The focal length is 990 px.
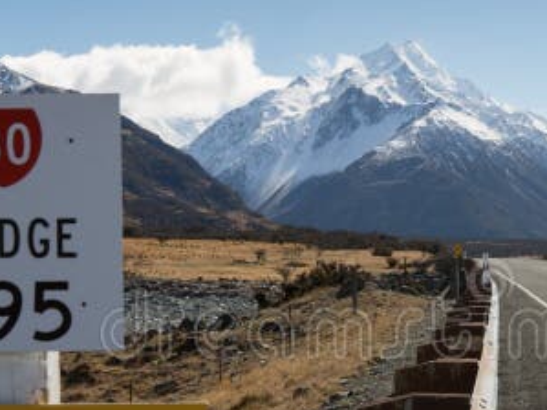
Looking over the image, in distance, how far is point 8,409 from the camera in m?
2.28

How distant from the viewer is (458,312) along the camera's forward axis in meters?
12.2

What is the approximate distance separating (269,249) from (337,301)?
142ft

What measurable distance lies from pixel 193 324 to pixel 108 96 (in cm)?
2661

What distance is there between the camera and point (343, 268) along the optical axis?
118ft

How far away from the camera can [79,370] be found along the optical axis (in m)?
23.8

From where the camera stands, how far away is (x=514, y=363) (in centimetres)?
1263

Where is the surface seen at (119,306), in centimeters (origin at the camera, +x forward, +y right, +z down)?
(247, -37, 25)

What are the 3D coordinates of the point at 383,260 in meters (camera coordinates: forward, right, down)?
(58.98, 6.59, 3.36)

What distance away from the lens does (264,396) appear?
1581cm

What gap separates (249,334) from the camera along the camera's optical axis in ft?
82.1

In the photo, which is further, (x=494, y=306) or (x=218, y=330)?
(x=218, y=330)

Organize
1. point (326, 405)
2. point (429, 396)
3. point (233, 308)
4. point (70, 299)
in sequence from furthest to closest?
point (233, 308) → point (326, 405) → point (429, 396) → point (70, 299)

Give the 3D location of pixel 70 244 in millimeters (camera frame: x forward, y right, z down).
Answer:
(2450, -485, 99)

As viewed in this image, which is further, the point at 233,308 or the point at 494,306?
the point at 233,308

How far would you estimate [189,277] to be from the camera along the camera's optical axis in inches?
1706

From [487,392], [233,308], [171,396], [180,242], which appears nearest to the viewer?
[487,392]

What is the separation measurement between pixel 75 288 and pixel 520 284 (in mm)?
34601

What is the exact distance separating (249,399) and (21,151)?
13.8 meters

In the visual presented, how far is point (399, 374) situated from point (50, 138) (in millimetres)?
4159

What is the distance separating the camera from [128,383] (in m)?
22.7

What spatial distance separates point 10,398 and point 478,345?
6.16 m

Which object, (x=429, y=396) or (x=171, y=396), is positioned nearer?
(x=429, y=396)
